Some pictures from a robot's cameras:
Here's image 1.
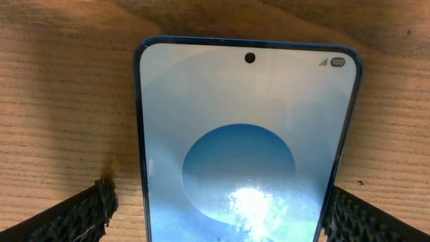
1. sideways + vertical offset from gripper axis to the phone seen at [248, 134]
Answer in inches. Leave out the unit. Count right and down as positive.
[+0.5, -1.3]
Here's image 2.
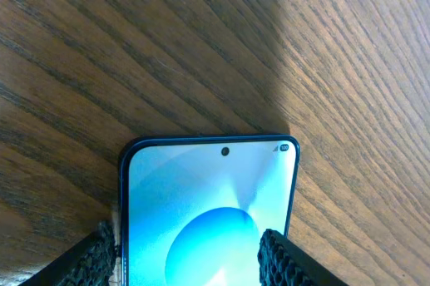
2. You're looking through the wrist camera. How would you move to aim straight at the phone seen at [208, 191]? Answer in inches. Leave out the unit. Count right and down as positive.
[+0.4, -0.5]
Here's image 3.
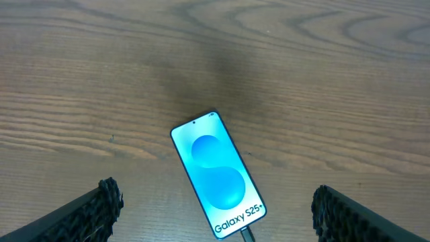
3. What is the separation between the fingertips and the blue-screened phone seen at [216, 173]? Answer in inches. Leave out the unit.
7.8
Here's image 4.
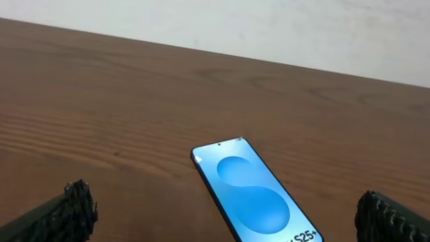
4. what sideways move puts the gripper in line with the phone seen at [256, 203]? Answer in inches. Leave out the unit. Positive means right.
+1.2
